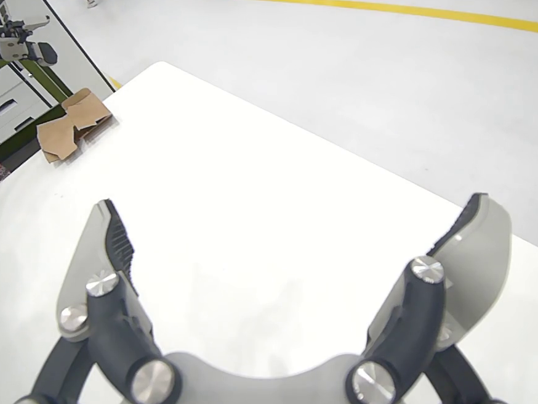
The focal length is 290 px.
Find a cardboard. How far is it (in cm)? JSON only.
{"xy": [58, 136], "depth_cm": 57.2}
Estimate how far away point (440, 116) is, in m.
1.162
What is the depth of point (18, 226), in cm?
48.2
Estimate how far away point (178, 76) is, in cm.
63.0
